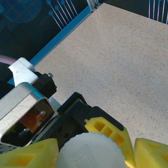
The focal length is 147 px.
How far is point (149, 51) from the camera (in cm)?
49.3
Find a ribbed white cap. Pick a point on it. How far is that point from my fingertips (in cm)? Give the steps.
Where the fingertips would meet: at (95, 145), depth ~ 9.3 cm
Ribbed white cap: at (90, 159), depth ~ 7.5 cm
Ahead = object depth - fingertip depth = 7.5 - 9.3 = -1.8 cm
Right of the fingertips ~ -0.3 cm
Down from the fingertips ~ 0.0 cm
Total distance = sqrt(ahead**2 + right**2 + down**2) = sqrt((-1.8)**2 + (-0.3)**2 + 0.0**2) = 1.8 cm
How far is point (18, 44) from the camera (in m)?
0.626
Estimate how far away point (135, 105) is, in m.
0.428
